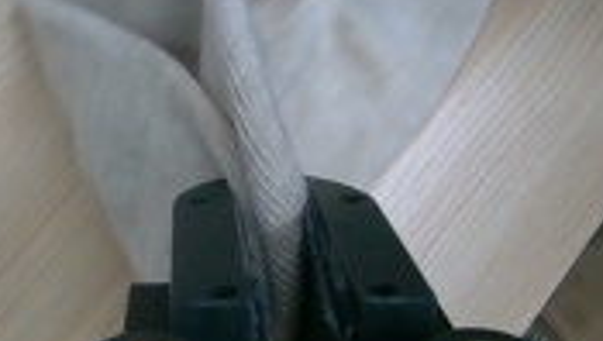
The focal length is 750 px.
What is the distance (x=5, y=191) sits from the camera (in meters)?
0.15

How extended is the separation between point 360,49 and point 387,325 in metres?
0.11

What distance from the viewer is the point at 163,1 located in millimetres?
137

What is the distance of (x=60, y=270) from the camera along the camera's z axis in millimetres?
154

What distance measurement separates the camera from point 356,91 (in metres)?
0.18

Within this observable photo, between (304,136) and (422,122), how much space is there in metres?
0.03

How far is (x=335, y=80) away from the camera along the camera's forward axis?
0.18 m

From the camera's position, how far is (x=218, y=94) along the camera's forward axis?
0.12m

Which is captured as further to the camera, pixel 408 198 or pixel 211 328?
pixel 408 198

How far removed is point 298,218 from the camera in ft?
0.35

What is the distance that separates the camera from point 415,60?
0.18 m

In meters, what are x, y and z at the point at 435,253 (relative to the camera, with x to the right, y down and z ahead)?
(0.033, 0.021, 0.189)

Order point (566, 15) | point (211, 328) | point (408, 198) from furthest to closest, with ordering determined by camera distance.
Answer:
point (566, 15)
point (408, 198)
point (211, 328)

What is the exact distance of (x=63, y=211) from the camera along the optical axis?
155mm

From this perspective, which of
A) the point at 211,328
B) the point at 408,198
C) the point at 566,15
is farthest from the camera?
the point at 566,15

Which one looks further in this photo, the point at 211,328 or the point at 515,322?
the point at 515,322

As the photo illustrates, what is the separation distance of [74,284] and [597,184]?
0.455 ft

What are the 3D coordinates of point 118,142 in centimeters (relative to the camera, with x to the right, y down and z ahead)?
(-3.1, -0.5, 12.6)

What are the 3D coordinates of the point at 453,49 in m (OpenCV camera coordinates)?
(0.036, -0.028, 0.190)

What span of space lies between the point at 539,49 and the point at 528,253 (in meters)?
0.05

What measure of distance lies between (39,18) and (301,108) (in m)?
0.06

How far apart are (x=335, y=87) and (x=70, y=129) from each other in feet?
0.20
